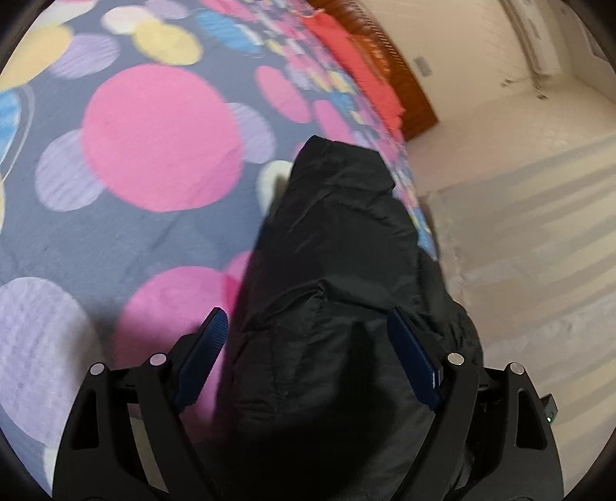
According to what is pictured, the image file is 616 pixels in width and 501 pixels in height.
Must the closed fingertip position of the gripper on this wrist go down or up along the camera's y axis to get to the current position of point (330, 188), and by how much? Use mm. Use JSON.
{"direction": "up", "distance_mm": 86}

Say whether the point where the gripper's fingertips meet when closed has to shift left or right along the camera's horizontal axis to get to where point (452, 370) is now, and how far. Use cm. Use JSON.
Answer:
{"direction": "right", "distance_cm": 4.9}

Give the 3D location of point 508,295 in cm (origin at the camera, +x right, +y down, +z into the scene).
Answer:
(66.2, 14.8, 57.2)

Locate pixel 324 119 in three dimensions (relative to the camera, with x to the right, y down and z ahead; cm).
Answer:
(3.4, -27.0, 43.7)

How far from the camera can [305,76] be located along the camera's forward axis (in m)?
0.45

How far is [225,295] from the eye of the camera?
17.4 cm

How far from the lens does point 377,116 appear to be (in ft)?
3.44

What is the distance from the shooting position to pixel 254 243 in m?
0.21

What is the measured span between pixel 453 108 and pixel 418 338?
2030 millimetres

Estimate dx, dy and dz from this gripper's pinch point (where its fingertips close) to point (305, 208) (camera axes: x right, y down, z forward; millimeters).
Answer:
(-2, -67, 51)

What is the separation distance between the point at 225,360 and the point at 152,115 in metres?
0.20

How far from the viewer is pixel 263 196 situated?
0.24 meters

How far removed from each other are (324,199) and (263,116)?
0.18 metres

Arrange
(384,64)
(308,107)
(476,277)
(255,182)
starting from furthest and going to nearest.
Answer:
(384,64)
(476,277)
(308,107)
(255,182)

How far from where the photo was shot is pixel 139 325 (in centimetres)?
11.3

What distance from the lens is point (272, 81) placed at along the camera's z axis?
12.57 inches

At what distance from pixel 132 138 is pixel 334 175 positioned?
6.63 inches

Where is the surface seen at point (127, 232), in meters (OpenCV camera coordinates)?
(-0.115, -0.012, 0.120)

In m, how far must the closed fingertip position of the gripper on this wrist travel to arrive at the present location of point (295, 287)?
0.02

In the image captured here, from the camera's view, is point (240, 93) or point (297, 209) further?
point (240, 93)

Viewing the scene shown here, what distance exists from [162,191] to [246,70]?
0.828 feet

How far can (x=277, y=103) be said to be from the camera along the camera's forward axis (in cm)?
31.4

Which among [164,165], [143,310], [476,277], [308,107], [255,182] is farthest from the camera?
[476,277]

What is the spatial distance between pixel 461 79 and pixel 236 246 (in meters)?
2.01

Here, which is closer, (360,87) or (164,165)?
(164,165)

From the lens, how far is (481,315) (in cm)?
61.6

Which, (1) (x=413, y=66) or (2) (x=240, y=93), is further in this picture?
(1) (x=413, y=66)
